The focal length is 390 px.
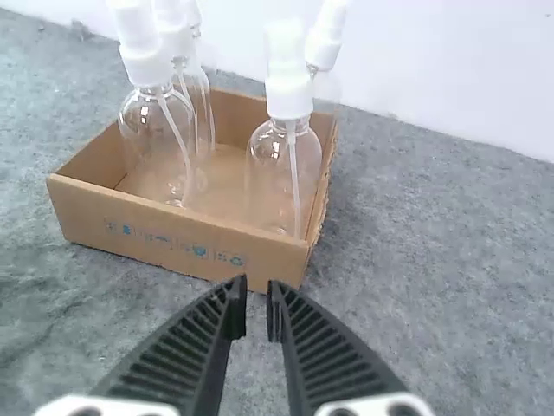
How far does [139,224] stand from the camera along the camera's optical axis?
253 millimetres

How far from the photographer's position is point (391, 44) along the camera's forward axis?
1.487 ft

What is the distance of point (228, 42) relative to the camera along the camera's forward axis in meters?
0.53

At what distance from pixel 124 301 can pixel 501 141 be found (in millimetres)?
454

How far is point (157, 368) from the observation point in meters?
0.09

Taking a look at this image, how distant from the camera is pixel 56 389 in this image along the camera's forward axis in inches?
8.37

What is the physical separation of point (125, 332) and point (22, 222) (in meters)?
0.13

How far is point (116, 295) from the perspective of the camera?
26.1 centimetres

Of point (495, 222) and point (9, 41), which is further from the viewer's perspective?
point (9, 41)

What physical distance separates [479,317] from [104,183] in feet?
0.99

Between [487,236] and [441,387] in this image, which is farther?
[487,236]

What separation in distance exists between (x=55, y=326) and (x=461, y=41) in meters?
0.46

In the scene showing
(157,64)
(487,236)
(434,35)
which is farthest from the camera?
(434,35)

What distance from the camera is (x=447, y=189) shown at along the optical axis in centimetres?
40.0

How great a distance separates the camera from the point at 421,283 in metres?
0.30

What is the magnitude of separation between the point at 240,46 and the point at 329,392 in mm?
524

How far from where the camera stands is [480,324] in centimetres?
28.4

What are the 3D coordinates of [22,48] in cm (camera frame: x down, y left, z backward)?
(-21.9, 35.9, -53.2)

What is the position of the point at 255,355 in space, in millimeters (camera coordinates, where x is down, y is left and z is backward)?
(91, 18, -243)

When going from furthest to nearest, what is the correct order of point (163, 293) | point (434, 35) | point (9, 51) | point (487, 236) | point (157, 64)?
point (9, 51) → point (434, 35) → point (487, 236) → point (163, 293) → point (157, 64)

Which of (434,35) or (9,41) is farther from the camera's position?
(9,41)

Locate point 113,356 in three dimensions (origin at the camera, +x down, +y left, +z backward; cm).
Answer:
(8.7, 10.1, -23.1)

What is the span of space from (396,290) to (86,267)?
226 mm
